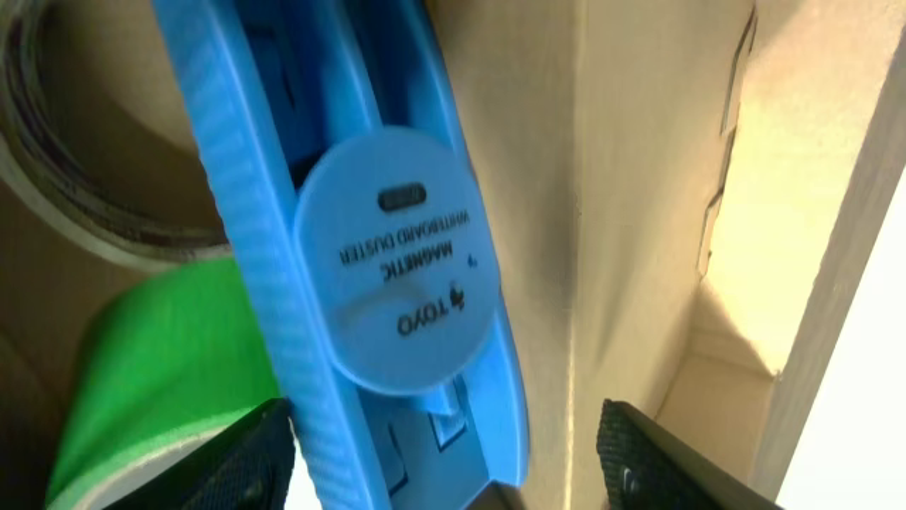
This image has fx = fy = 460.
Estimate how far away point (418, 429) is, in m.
0.110
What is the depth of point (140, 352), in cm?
10.8
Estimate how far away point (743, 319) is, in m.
0.200
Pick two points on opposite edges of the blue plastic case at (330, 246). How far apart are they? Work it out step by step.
Real size ≈ 5.3 cm
Opposite edges: (243, 274), (481, 200)
Size in pixels = √((481 - 243)² + (274 - 200)²) = 249 px
